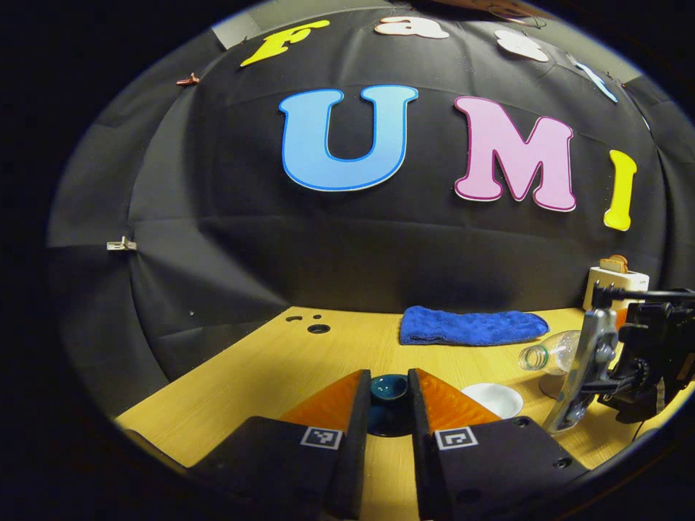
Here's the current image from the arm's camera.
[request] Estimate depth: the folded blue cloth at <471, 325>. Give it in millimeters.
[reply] Maybe 490 mm.
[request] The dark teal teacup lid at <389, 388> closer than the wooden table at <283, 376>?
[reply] Yes.
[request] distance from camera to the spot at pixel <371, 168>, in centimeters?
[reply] Its depth is about 47.1 cm.
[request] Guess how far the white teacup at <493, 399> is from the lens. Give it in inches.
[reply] About 8.3 in.
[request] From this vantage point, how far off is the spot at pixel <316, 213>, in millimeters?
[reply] It's about 539 mm away.
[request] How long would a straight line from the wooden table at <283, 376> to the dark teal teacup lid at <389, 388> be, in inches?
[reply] It comes to 11.3 in.
